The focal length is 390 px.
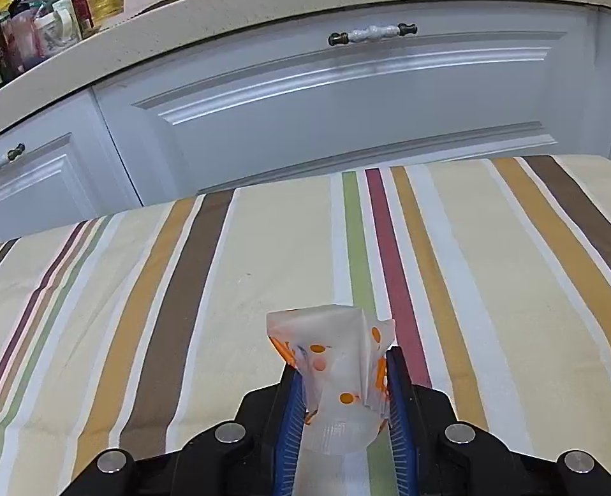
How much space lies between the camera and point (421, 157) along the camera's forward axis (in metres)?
0.58

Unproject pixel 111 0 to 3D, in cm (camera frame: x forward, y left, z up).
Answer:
(62.8, 41.8, 51.1)

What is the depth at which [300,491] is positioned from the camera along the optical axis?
0.456 ft

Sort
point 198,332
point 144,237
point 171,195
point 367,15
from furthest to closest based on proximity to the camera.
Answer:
point 171,195 > point 367,15 > point 144,237 > point 198,332

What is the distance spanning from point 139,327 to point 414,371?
0.17m

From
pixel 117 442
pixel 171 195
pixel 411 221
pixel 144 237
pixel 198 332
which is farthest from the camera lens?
pixel 171 195

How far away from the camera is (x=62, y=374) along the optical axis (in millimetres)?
216

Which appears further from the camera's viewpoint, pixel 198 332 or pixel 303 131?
pixel 303 131

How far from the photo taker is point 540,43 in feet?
1.55

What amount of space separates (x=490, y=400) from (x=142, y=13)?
1.889 feet

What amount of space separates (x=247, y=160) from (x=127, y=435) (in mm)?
443

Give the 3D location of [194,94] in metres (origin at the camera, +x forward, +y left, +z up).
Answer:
(0.491, 0.154, 0.207)

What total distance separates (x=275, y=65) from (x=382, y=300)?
0.39m

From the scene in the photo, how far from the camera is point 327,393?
0.367ft

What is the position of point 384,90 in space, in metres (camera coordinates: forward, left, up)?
(0.512, -0.106, 0.222)

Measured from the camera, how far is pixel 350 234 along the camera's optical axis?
26.1 centimetres

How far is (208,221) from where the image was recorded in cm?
31.3

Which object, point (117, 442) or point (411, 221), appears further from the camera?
point (411, 221)

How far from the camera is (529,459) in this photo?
0.07 m

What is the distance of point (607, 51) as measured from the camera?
1.481ft

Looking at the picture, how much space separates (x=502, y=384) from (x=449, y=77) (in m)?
0.48

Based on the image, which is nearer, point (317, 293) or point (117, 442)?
point (117, 442)

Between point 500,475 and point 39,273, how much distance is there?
39.9cm
